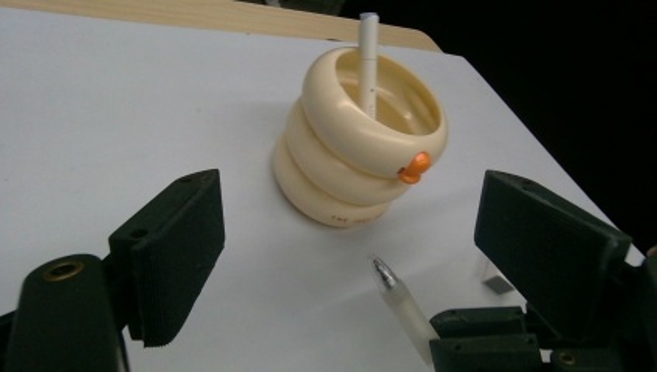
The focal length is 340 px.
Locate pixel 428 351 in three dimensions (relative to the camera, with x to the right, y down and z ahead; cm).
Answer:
(4.3, 7.1, 14.4)

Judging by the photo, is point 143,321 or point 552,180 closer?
point 143,321

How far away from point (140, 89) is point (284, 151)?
0.413 feet

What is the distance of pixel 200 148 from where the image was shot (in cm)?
25.0

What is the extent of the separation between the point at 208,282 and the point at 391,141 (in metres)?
0.134

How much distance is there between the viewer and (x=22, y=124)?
0.206 metres

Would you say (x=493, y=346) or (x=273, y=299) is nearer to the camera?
(x=493, y=346)

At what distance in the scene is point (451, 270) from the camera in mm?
283

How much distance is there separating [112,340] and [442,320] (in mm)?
144

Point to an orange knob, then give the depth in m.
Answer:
[416,166], 0.196 m

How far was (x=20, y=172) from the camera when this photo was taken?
18.9 centimetres

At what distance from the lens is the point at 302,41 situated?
393 millimetres

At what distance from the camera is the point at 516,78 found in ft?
2.834

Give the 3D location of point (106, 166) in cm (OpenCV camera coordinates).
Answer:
(-14.1, -1.2, 21.2)

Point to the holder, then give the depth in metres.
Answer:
(360, 146), 0.189 metres

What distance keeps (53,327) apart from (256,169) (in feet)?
0.696

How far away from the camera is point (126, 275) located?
0.066 m

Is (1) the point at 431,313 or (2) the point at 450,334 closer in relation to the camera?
(2) the point at 450,334

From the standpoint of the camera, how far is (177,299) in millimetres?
73
